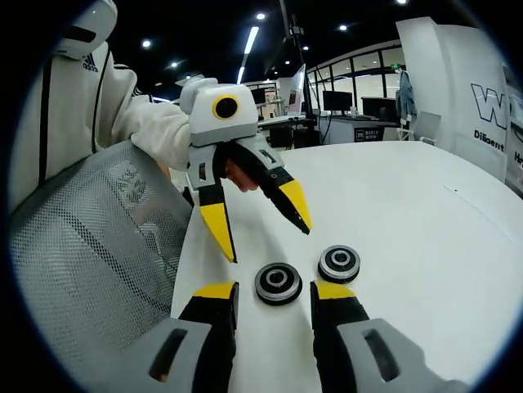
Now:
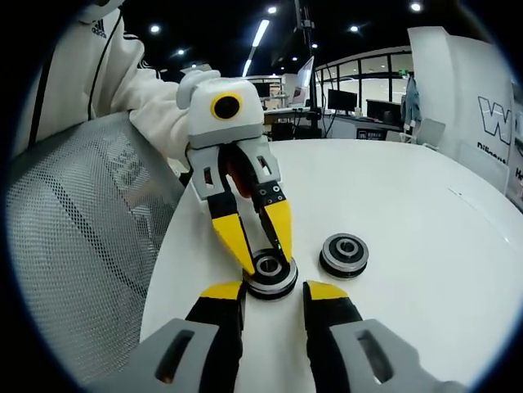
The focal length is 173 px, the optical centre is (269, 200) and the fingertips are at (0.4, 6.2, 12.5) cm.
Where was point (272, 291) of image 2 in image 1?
[279, 298]
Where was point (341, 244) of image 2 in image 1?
[336, 255]
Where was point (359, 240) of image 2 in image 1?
[351, 250]
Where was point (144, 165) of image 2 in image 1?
[148, 184]
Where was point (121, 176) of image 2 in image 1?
[126, 194]
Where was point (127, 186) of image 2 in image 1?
[133, 203]
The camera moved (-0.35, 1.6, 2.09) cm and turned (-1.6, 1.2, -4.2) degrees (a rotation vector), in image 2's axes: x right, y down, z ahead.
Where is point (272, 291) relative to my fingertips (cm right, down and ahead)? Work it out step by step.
Match in image 1: (279, 298)
Lens distortion: too large to triangulate
Depth by eye ≈ 10.8 cm
Right of the camera ≈ 0.2 cm
Down from the camera ≈ 6.3 cm
From the fingertips = (right, down, depth) - fingertips = (0.2, 6.3, 10.8) - (0.4, 6.2, 12.5) = (-0.2, 0.1, -1.7) cm
Between the fingers? yes
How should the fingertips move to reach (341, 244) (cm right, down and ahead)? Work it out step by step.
Match in image 1: (336, 255)
Lens distortion: small
Corrected for the turn = (336, 255) rotated by (1.6, -1.2, 4.2) degrees = (327, 254)
Disparity in x = 327 - 341 = -14 px
Pixels from centre = 327 - 269 = 58 px
Depth = (focal length · move right - pixels from centre · move ahead) / disparity = (173 · (-0.35) - 58 · 2.09) / (-14) = (-60.55 - 121.22) / (-14) = -181.77 / (-14) = 13.0 cm
Right of the camera ≈ 5.9 cm
Down from the camera ≈ 3.6 cm
From the fingertips = (right, down, depth) - fingertips = (5.9, 3.6, 13.0) - (0.4, 6.2, 12.5) = (5.5, -2.6, 0.5) cm
Between the fingers? no
